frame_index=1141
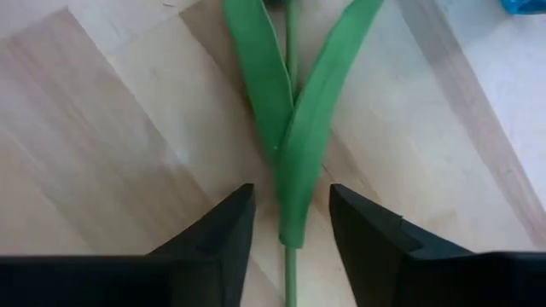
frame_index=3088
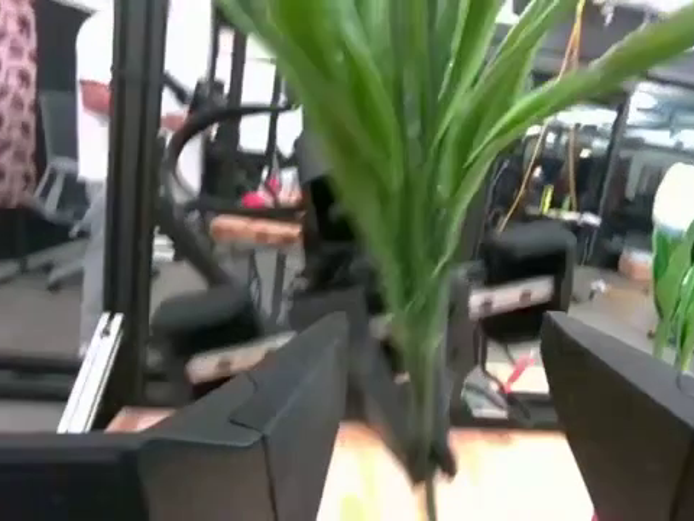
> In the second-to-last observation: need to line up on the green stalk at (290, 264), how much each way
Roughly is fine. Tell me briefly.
About 0 cm to the left and 3 cm down.
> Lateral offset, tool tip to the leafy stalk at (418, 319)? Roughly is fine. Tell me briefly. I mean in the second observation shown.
Around 1 cm to the left.
